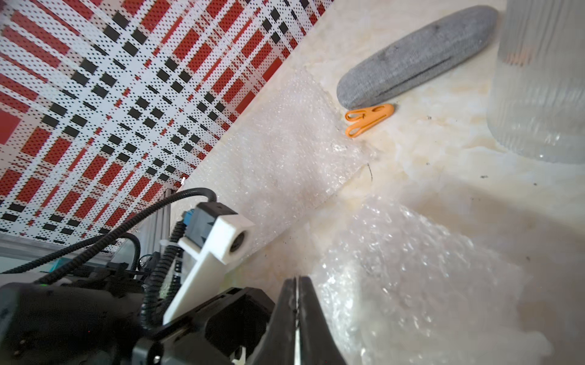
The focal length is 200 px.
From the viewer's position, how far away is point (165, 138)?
21.65 inches

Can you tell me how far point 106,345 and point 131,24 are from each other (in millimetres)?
522

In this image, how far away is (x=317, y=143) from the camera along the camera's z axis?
0.959ft

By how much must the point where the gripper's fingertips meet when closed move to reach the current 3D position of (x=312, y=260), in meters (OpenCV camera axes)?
(0.019, 0.030, 0.123)

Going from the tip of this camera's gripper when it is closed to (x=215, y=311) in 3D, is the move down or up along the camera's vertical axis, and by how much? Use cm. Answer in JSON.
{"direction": "down", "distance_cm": 4.8}

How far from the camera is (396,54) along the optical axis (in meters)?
0.228

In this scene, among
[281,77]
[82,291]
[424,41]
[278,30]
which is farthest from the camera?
[278,30]

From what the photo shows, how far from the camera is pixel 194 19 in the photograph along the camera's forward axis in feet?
1.496

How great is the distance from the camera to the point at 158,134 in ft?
1.766

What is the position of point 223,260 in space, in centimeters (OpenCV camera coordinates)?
(-5.4, 5.8, 15.6)

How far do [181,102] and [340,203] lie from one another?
0.497 metres

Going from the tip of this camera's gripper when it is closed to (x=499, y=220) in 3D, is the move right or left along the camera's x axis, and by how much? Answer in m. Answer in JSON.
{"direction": "right", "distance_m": 0.145}

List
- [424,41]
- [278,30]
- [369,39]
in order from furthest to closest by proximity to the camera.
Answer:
[278,30] → [369,39] → [424,41]

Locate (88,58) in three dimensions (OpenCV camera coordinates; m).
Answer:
(-0.417, -0.228, 0.413)

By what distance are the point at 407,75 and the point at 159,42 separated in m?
0.508

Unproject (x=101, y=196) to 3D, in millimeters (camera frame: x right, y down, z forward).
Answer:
(-520, 42, 551)

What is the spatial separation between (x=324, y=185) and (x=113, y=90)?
1.705ft

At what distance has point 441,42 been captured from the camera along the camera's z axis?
20.3 cm

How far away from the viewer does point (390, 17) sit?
32.9cm

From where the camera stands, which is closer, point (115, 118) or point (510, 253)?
point (510, 253)

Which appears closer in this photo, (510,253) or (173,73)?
(510,253)

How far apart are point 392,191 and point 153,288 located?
0.720 ft

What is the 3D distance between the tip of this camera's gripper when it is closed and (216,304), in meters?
0.116

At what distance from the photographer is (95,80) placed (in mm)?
433

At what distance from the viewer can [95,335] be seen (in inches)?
5.98

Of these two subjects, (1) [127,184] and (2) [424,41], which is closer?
(2) [424,41]

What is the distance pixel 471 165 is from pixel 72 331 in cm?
32.0
